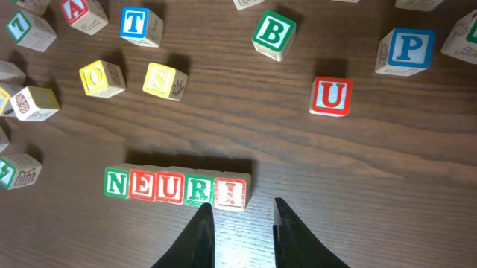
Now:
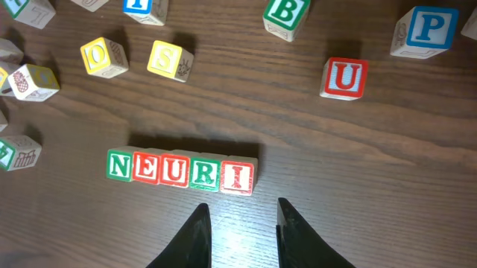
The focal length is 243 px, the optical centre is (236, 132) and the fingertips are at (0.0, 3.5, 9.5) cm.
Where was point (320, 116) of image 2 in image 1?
[310, 132]
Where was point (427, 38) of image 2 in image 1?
[407, 58]
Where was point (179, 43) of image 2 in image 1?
[174, 64]
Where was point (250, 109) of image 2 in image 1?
[243, 126]
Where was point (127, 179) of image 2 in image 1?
[124, 196]
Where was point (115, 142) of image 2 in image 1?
[113, 160]
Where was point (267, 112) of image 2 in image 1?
[260, 129]
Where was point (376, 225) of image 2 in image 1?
[369, 239]
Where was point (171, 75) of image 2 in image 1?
[166, 95]
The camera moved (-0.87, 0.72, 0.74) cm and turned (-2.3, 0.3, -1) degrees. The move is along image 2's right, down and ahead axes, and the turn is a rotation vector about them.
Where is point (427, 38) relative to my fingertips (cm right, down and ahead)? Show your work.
Match in image 1: (407, 58)
Lens distortion: small
With the camera's turn undone = (407, 58) rotated by (2.3, -0.3, 1) degrees = (409, 51)
Shift in x = 409 - 427 = -18 px
Pixels from centre = 409 - 236 = 173 px
Depth = (focal length * move right - pixels from centre * move ahead) / shift = (243 * (-0.87) - 173 * 0.74) / (-18) = (-211.41 - 128.02) / (-18) = -339.43 / (-18) = 18.9 cm
Right of the camera ≈ 15.2 cm
Down from the camera ≈ -7.4 cm
From the fingertips = (right, down, depth) - fingertips = (15.2, -7.4, 18.9) - (0.0, 3.5, 9.5) = (15.2, -10.9, 9.4) cm
Between the fingers? no
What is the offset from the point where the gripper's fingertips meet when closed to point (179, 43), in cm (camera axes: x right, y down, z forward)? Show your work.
Match in image 1: (174, 64)
Lens distortion: small
With the camera's turn undone = (174, 64) rotated by (2.3, -0.3, 1) degrees = (173, 52)
Shift in y = 52 - 43 = 9 px, too small to triangulate
Depth ≈ 25.5 cm
Right of the camera ≈ -5.9 cm
Down from the camera ≈ -9.5 cm
From the fingertips = (right, down, depth) - fingertips = (-5.9, -9.5, 25.5) - (0.0, 3.5, 9.5) = (-5.9, -13.0, 16.0) cm
Between the fingers? no
